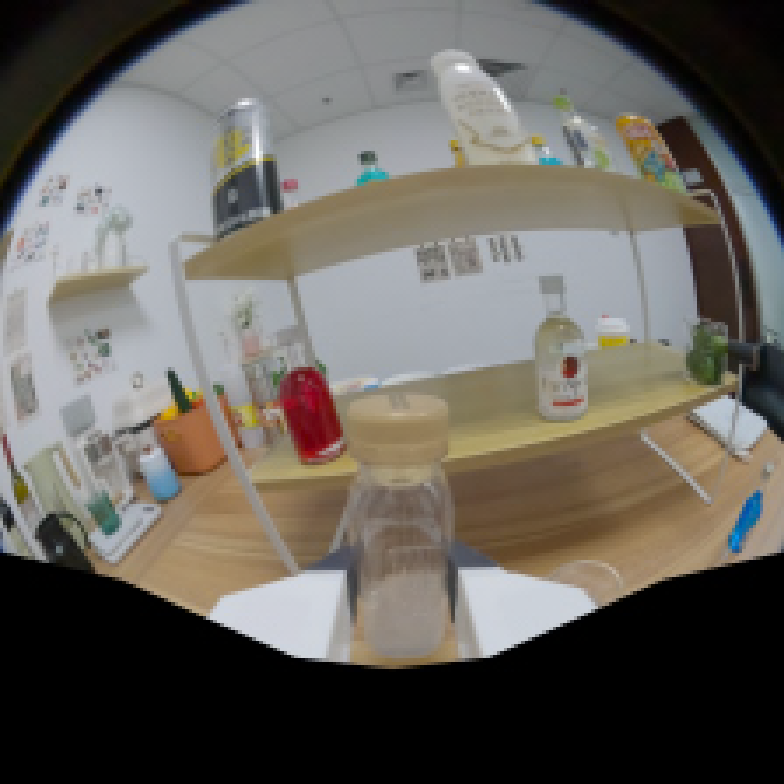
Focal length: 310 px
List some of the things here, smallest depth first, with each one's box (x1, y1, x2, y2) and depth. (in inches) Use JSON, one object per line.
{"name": "clear glass liquor bottle", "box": [536, 276, 588, 420], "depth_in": 6.8}
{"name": "red bottle", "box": [280, 368, 346, 466], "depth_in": 8.0}
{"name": "light blue bottle", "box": [357, 150, 388, 186], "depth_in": 9.6}
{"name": "light blue bottle", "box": [140, 448, 182, 504], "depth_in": 19.2}
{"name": "orange container", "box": [154, 406, 224, 476], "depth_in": 22.6}
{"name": "white bottle", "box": [220, 364, 266, 448], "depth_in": 26.4}

